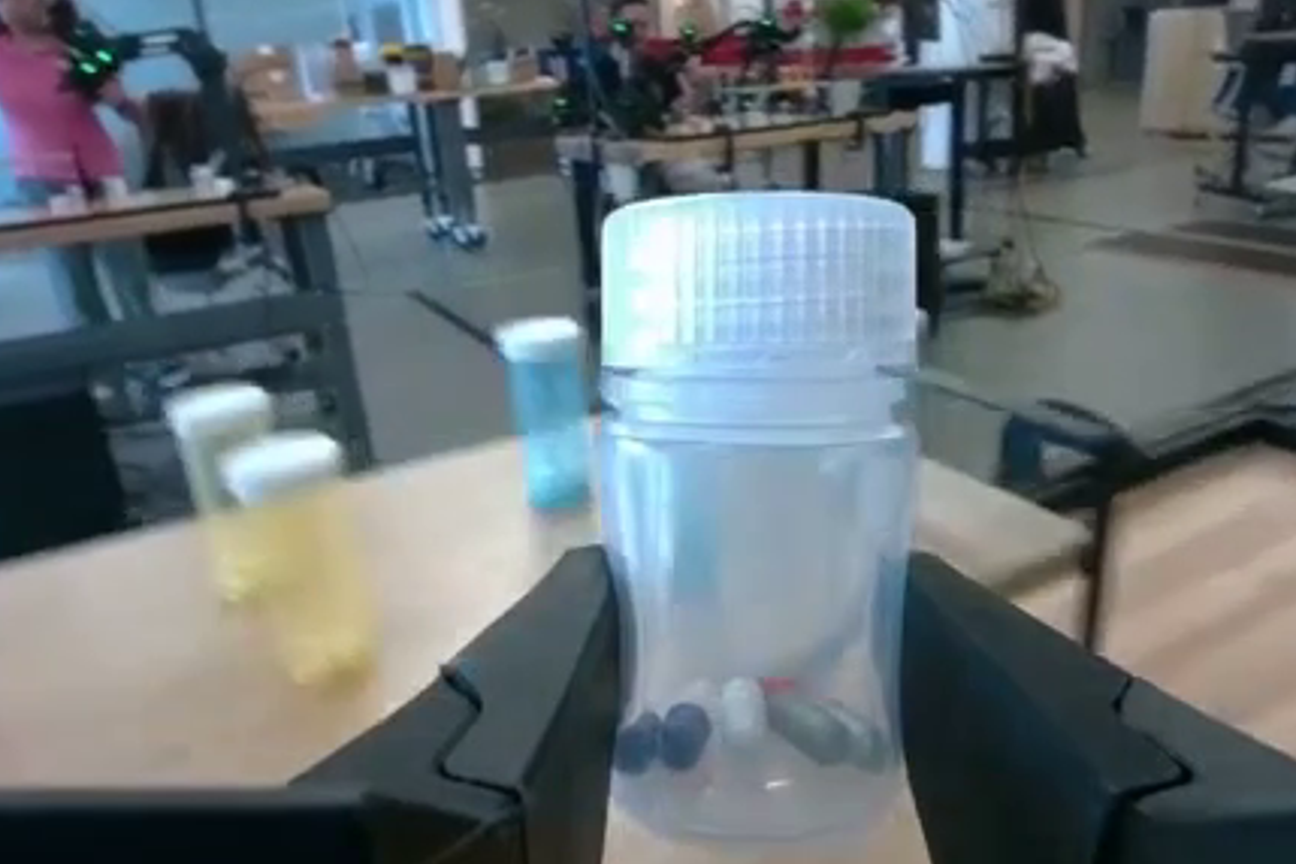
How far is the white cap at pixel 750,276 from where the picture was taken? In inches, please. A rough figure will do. Somewhere near 4 in.
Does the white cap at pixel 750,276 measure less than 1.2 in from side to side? yes
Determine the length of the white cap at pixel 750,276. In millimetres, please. 31 mm or so.
